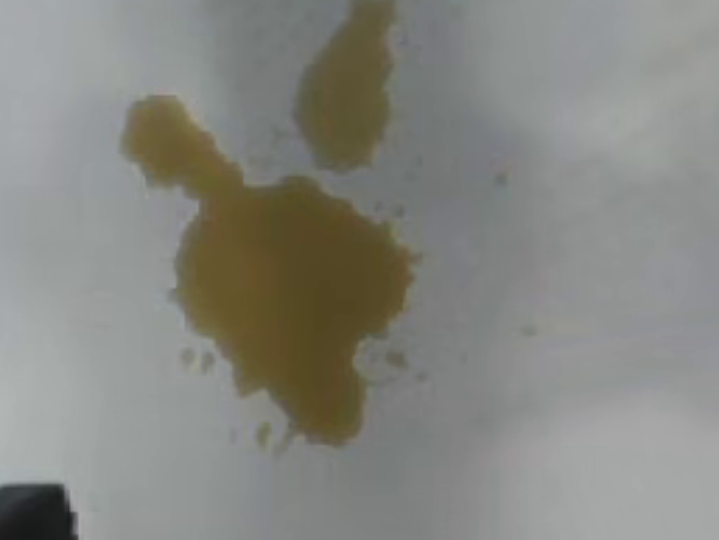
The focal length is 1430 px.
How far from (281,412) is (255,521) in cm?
2.5

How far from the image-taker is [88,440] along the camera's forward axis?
352 mm

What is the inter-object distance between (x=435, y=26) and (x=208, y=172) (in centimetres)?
6.4

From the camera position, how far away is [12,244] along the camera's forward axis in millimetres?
363

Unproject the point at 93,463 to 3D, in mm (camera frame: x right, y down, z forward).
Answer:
(-61, 45, 352)

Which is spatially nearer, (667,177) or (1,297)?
(667,177)

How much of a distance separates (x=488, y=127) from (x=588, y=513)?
8.5 cm

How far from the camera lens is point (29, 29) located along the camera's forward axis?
362mm

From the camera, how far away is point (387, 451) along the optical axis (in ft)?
1.044

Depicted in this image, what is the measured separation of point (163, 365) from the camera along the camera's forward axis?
344 millimetres

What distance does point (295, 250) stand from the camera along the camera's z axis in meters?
0.329

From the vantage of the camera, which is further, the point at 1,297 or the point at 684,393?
the point at 1,297

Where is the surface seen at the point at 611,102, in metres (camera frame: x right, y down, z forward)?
(0.053, -0.035, 0.297)

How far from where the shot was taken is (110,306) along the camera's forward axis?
1.150 feet

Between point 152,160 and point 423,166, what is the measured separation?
0.226ft

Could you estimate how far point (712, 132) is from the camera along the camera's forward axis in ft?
0.944

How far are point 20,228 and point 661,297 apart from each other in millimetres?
160

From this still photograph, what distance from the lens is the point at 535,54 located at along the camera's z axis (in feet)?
1.001

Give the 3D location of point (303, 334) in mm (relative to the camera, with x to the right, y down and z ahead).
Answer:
(-12, 14, 328)

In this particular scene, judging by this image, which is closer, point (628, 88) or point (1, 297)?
point (628, 88)

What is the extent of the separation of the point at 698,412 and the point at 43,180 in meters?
0.168
